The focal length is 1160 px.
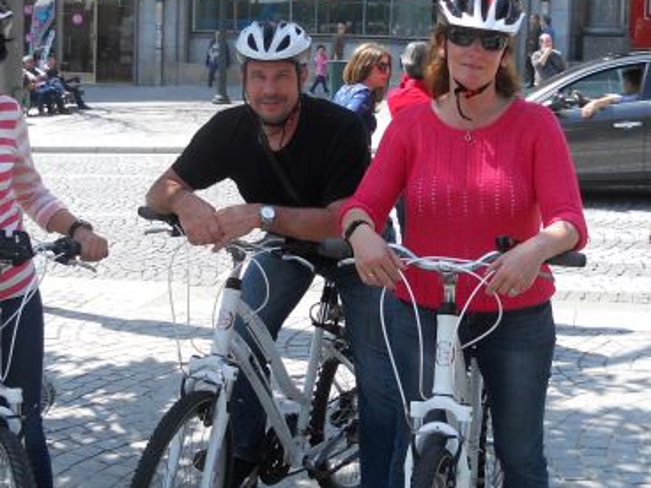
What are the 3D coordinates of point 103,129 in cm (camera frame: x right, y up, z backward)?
(-363, 186, -1865)

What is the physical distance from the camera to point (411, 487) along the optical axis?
122 inches

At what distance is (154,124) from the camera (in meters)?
19.4

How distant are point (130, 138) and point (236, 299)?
46.0 ft

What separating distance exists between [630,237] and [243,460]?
21.9 feet

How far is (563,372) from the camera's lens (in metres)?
6.34

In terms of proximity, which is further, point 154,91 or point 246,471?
point 154,91

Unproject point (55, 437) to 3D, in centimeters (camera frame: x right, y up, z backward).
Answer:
(-121, -86, -522)

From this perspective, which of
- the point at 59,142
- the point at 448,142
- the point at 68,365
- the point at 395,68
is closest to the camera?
the point at 448,142

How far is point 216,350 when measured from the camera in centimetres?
361

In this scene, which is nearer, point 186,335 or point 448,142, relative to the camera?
point 448,142

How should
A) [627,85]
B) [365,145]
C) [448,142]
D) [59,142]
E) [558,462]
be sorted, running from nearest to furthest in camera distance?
1. [448,142]
2. [365,145]
3. [558,462]
4. [627,85]
5. [59,142]

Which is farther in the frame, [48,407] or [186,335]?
[186,335]

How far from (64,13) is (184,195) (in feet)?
87.4

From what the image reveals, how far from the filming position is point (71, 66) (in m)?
29.5

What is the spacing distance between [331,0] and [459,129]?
24.7 meters

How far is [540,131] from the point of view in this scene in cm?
336

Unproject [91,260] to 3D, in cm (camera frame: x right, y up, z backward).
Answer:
(-72, -5, -353)

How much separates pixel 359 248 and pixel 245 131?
0.89m

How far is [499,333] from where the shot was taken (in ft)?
11.4

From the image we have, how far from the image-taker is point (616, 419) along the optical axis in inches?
221

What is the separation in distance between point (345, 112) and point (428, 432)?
4.30ft

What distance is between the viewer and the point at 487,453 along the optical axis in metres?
4.06
